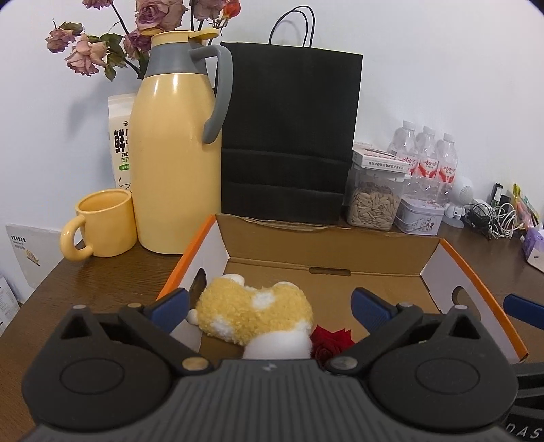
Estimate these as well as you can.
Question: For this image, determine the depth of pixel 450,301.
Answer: About 10.1 inches.

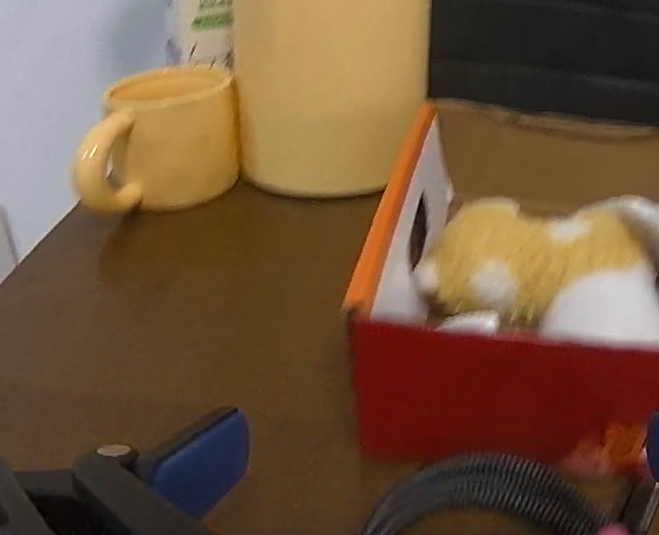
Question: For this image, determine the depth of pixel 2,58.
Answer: About 27.8 inches.

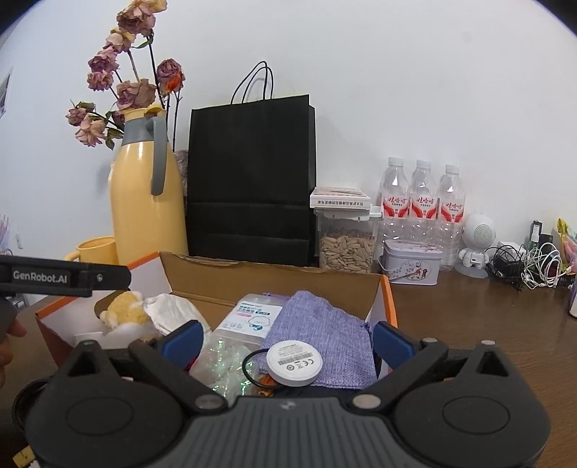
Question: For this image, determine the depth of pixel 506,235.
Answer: About 19.4 inches.

